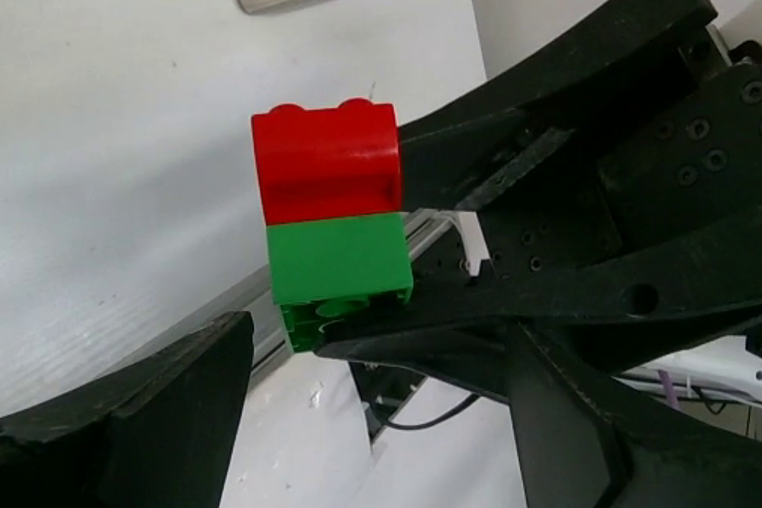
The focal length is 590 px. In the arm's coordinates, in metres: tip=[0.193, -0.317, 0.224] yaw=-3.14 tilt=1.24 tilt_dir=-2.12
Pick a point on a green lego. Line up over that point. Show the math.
Green lego: at (332, 265)
Where the gripper would land: (374, 329)
Offset right in the image ~ -0.017 m
Offset up in the image ~ 0.015 m
Image right, in the arm's axes = (cos(yaw), sin(yaw)) = (cos(-3.14), sin(-3.14)) = (-1.000, -0.002)
Image up, in the arm's axes = (-sin(yaw), cos(yaw)) = (0.002, -1.000)
Move = offset right * image right + offset up * image up = -0.017 * (-1.000, -0.002) + 0.015 * (0.002, -1.000) = (0.017, -0.015) m
Goal = tip + move = (0.193, -0.317) + (0.017, -0.015) = (0.210, -0.332) m
Length of the move = sqrt(0.017**2 + (-0.015)**2) = 0.023 m
Lined up before the move (within 0.02 m)? 0.023 >= 0.02, so no
